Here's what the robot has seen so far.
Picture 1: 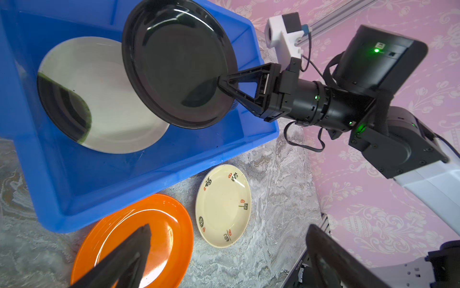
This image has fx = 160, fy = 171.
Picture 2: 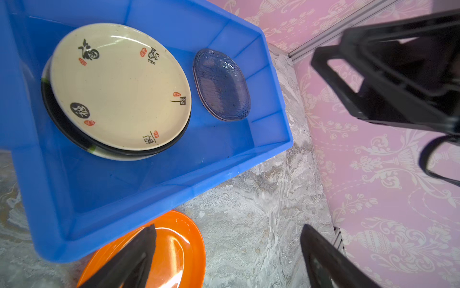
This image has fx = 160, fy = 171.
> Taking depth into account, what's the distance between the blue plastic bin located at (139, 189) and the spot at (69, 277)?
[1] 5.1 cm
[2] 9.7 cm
2
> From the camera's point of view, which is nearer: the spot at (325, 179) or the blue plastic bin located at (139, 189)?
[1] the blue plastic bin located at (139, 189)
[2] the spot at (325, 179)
1
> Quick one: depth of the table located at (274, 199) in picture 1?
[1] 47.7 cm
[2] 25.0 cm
1
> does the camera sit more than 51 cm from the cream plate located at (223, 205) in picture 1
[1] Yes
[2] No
2
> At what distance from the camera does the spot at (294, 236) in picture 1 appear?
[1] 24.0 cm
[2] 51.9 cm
2
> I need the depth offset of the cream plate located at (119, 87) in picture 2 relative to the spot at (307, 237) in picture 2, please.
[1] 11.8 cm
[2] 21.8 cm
1
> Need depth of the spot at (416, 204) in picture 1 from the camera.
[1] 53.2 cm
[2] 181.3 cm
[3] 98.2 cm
1
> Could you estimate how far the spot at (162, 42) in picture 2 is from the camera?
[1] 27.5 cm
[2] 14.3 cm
1
